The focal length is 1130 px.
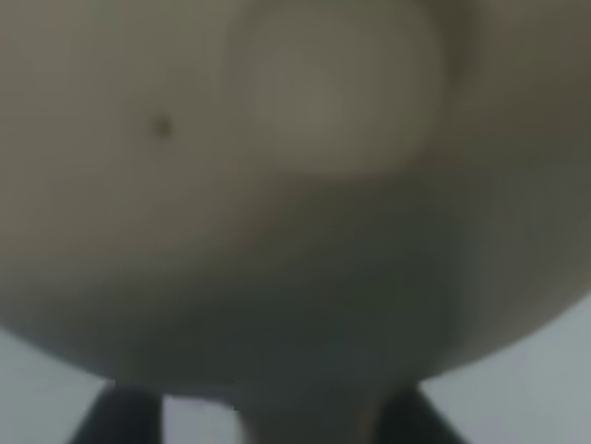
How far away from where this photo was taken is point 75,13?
102 mm

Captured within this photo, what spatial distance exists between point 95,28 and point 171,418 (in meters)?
0.09

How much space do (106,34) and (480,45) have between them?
0.117ft

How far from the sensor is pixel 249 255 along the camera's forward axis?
10.9cm

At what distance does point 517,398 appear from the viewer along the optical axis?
0.18 metres

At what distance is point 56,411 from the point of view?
6.95 inches

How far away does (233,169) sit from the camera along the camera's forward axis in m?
0.11

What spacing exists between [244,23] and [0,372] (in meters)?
0.09

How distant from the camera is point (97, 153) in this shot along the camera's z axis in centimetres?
10.5

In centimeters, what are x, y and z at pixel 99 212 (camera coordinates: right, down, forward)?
(-1.9, -0.1, 10.7)

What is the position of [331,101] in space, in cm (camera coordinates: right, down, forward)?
(0.3, -1.2, 10.8)

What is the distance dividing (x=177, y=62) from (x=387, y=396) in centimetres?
3.8

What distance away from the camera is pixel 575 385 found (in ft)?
0.61

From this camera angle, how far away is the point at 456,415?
18.6cm

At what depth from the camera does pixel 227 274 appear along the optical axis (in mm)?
109

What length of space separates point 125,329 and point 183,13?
3.1cm

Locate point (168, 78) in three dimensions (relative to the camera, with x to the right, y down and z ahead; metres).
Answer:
(-0.012, -0.013, 0.105)
